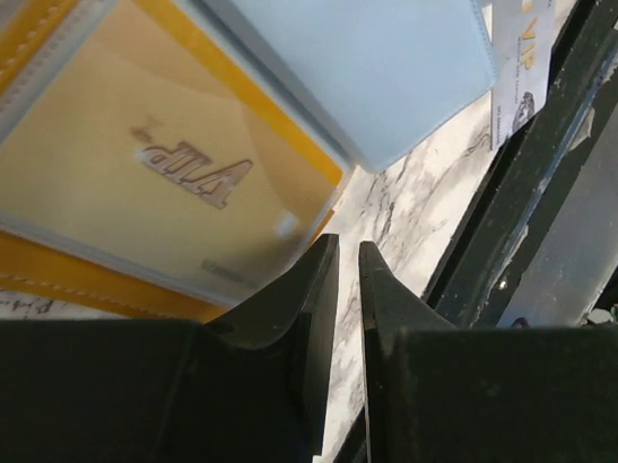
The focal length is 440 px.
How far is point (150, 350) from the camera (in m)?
0.032
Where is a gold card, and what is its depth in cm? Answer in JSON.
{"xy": [154, 160], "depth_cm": 10.1}
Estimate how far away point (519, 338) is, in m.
0.033
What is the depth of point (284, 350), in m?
0.063
